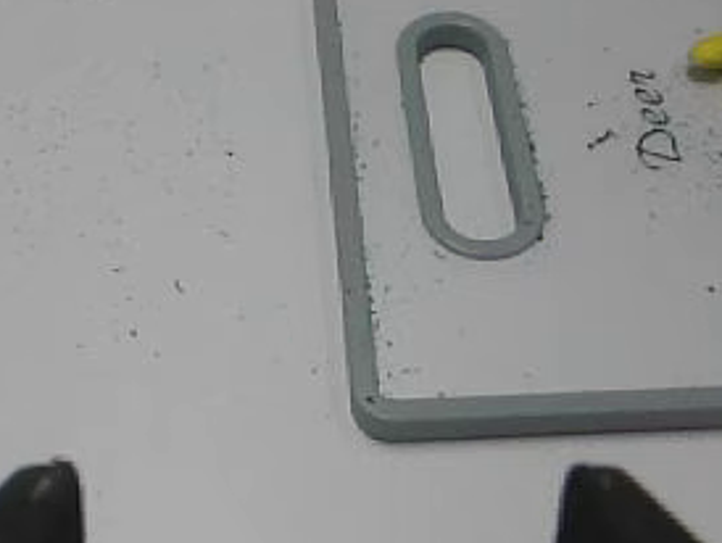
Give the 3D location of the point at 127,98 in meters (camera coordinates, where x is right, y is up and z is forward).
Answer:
(-0.083, 0.062, 0.455)

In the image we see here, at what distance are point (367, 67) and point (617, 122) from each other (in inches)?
3.54

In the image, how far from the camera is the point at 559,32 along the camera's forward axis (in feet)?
1.56

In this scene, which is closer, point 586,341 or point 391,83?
point 586,341

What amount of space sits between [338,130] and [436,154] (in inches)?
1.37

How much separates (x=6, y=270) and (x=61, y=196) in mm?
33

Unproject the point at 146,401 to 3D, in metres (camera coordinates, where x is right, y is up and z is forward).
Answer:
(-0.064, -0.039, 0.383)

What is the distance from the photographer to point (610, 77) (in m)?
0.46

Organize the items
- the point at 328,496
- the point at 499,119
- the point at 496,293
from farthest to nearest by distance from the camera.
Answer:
1. the point at 499,119
2. the point at 496,293
3. the point at 328,496

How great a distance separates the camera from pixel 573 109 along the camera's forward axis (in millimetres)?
454

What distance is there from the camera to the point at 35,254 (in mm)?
413

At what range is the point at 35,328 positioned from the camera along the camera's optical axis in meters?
0.40

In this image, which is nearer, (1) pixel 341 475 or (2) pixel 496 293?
(1) pixel 341 475

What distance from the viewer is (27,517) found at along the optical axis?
0.10 metres

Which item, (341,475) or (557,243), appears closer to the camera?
(341,475)

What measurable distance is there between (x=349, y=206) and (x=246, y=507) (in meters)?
0.11

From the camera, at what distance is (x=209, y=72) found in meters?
0.46

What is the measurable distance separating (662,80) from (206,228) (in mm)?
172

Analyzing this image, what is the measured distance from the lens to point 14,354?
1.281 feet

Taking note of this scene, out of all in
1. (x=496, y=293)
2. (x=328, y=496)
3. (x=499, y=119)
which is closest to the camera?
(x=328, y=496)

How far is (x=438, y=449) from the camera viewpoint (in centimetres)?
38.0

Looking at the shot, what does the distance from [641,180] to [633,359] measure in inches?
2.82

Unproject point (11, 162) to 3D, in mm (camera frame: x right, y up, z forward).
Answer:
(-119, 37, 435)
